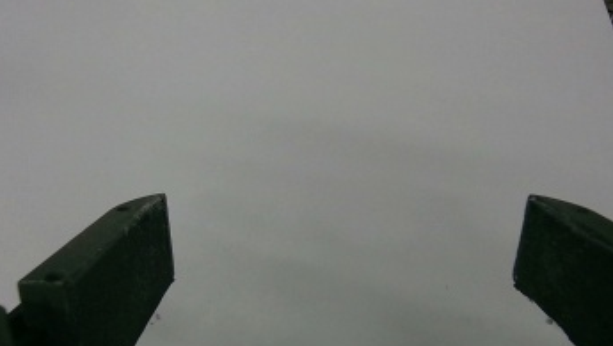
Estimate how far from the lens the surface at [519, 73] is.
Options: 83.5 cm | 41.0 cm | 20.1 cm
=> 20.1 cm
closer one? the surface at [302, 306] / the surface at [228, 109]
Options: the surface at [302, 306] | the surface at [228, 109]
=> the surface at [302, 306]
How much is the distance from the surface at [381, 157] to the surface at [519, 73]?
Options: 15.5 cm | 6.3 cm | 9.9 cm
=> 9.9 cm
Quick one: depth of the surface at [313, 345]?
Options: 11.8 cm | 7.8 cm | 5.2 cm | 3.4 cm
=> 11.8 cm
